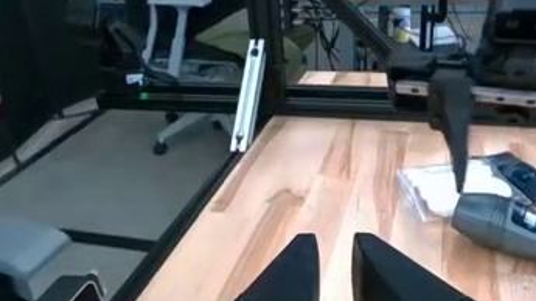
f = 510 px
Along the approach direction, how far must the gripper still advance to reach the dark grey oval bottle located at <524, 228>?
about 0.254 m

To grab the dark grey oval bottle located at <524, 228>, do I steer left or right?
right

